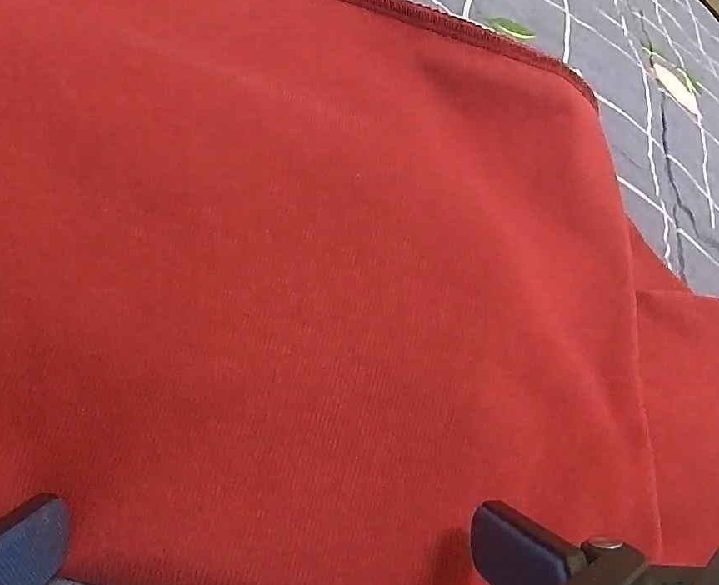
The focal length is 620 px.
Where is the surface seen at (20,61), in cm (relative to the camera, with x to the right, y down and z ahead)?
(-10.0, -7.4, 16.0)

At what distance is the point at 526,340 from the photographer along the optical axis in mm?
192

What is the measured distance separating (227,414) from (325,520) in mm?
35

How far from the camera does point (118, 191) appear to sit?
0.156 metres

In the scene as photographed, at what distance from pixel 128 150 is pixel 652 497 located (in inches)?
7.62

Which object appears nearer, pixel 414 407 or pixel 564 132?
pixel 414 407

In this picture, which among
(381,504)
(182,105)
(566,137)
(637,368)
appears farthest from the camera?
(566,137)

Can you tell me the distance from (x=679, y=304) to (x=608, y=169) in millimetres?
68

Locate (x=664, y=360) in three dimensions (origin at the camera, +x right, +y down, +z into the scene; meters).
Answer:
(0.123, 0.024, 0.228)

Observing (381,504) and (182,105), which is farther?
(182,105)

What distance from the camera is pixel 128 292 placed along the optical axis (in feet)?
0.479

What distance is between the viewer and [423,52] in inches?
10.53

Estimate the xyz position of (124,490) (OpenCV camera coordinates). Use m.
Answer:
(-0.053, 0.044, 0.128)

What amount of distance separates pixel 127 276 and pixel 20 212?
0.033 meters

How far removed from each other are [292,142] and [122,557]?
0.425 feet

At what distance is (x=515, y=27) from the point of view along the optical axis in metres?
0.357

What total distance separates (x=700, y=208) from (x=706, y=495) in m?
0.228

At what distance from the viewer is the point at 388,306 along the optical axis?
0.177 m

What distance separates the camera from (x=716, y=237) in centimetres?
35.6

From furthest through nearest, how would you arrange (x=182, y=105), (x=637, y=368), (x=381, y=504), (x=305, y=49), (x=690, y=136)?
(x=690, y=136) → (x=305, y=49) → (x=637, y=368) → (x=182, y=105) → (x=381, y=504)

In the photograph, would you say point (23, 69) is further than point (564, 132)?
No

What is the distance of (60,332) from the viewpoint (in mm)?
134

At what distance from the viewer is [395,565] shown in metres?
0.146
